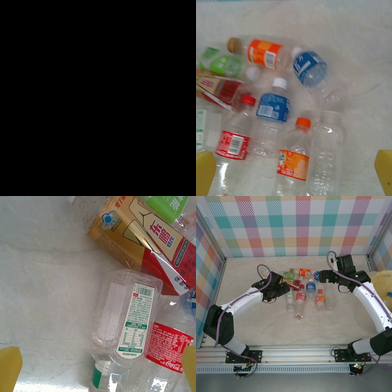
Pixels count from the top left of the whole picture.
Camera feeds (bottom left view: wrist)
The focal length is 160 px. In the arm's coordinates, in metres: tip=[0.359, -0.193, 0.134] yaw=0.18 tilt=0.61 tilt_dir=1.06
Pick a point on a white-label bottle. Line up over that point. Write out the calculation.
White-label bottle: at (129, 318)
Going straight down, the gripper lands at: (63, 324)
Offset right in the picture ≈ 0.054 m
Offset up in the picture ≈ 0.011 m
Picture right, in the arm's axes = (cos(yaw), sin(yaw)) = (cos(0.18), sin(0.18)) = (0.984, 0.179)
Picture up, in the arm's axes = (-sin(yaw), cos(yaw)) = (-0.179, 0.984)
Move = offset right * picture right + offset up * picture up = 0.054 * (0.984, 0.179) + 0.011 * (-0.179, 0.984) = (0.051, 0.020) m
Goal = tip + move = (0.359, -0.193) + (0.051, 0.020) = (0.410, -0.173) m
Length of the move = sqrt(0.051^2 + 0.020^2) = 0.055 m
Lined up before the move (within 0.02 m)? 0.055 >= 0.02, so no
